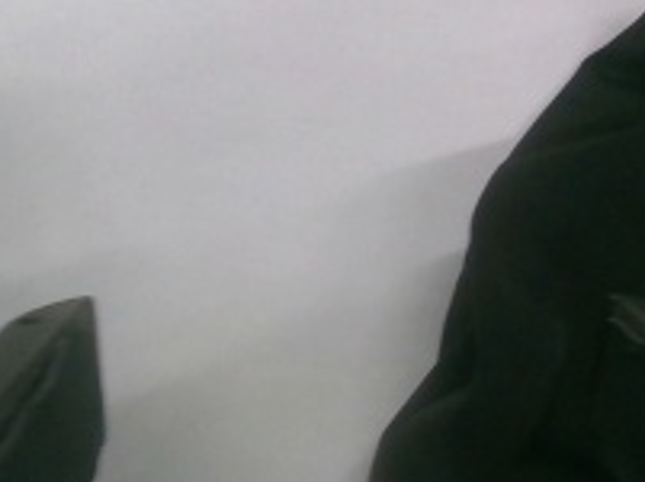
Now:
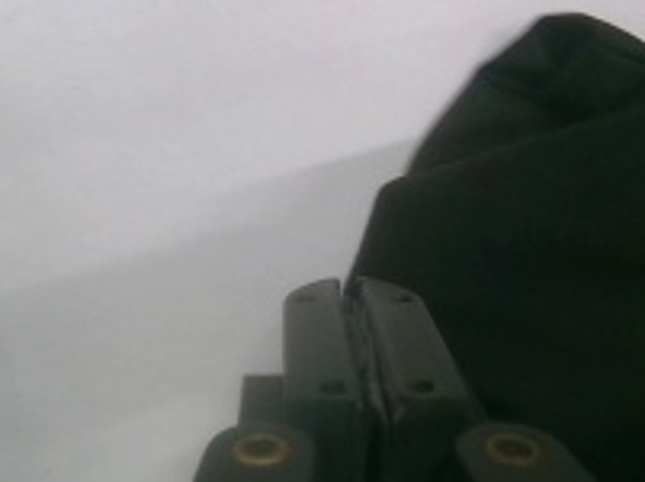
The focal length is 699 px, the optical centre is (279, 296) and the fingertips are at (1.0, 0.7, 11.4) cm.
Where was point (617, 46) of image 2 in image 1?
out of view
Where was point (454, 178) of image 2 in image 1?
[575, 160]
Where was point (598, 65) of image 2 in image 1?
out of view
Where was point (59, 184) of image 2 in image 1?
[122, 190]
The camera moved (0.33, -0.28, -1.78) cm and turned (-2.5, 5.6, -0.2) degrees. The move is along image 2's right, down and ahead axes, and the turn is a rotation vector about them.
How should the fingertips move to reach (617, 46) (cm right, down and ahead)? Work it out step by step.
Same point in image 1: out of view, so can't triangulate
Estimated depth ≈ 19.1 cm
Right of the camera = (x - centre x) * depth / focal length = (617 - 279) * 19.1 / 699 = 9.2 cm
Down from the camera = (y - centre y) * depth / focal length = (46 - 296) * 19.1 / 699 = -6.8 cm
From the fingertips = (right, down, depth) - fingertips = (9.2, -6.8, 19.1) - (1.0, 0.7, 11.4) = (8.2, -7.5, 7.7) cm
Between the fingers? no
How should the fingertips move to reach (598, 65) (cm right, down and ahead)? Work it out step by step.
Same point in image 1: out of view, so can't triangulate
Estimated depth ≈ 18.6 cm
Right of the camera = (x - centre x) * depth / focal length = (598 - 279) * 18.6 / 699 = 8.5 cm
Down from the camera = (y - centre y) * depth / focal length = (65 - 296) * 18.6 / 699 = -6.1 cm
From the fingertips = (right, down, depth) - fingertips = (8.5, -6.1, 18.6) - (1.0, 0.7, 11.4) = (7.5, -6.8, 7.2) cm
Between the fingers? no
